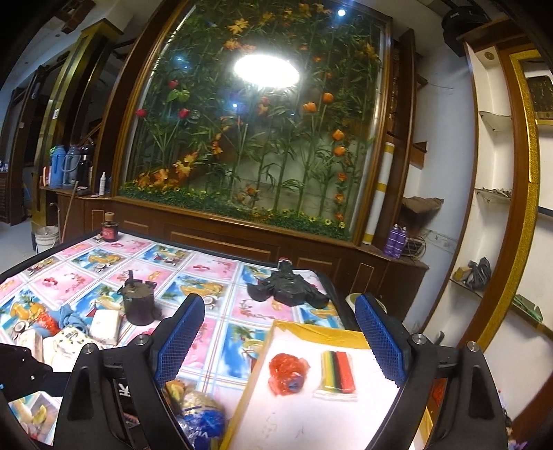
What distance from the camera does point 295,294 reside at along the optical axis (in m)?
0.460

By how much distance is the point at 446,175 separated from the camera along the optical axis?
1.219 meters

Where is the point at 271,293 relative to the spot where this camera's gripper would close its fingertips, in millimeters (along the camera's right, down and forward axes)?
(-21, 92, 349)

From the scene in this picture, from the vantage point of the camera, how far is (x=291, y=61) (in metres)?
1.115

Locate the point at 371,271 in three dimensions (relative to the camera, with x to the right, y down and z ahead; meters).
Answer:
(0.609, 0.228, 1.325)

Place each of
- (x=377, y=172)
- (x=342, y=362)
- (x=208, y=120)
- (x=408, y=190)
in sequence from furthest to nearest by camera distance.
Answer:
(x=408, y=190)
(x=377, y=172)
(x=208, y=120)
(x=342, y=362)

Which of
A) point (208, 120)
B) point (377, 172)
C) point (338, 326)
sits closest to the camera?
point (338, 326)

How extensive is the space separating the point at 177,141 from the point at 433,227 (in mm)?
1932

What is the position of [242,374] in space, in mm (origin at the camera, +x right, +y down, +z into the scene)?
(-51, 188, 248)

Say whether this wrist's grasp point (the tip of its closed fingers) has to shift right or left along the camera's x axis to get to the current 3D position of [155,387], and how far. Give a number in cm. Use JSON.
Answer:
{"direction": "left", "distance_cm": 3.9}

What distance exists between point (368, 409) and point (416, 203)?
147.5 cm

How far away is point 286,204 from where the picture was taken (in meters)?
1.388

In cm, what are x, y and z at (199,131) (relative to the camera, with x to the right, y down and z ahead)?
(-51.8, -68.4, 118.7)

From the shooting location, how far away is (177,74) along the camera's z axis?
1.052 meters

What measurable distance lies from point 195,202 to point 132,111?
0.871 metres

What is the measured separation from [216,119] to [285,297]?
3.969ft

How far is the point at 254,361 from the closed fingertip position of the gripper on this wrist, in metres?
0.212

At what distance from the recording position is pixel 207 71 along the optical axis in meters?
1.077

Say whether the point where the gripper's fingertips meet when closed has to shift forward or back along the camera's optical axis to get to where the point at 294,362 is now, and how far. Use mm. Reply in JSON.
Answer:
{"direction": "forward", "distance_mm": 119}

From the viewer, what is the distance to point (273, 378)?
9.33 inches

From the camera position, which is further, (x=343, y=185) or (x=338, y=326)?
(x=343, y=185)

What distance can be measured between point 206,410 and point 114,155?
5.451 feet

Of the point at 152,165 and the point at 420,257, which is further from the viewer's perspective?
the point at 420,257

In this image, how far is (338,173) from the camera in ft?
4.489

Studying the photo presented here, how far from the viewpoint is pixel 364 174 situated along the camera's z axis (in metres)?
1.349

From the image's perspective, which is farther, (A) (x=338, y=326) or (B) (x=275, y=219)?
(B) (x=275, y=219)

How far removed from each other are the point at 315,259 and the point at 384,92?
1323mm
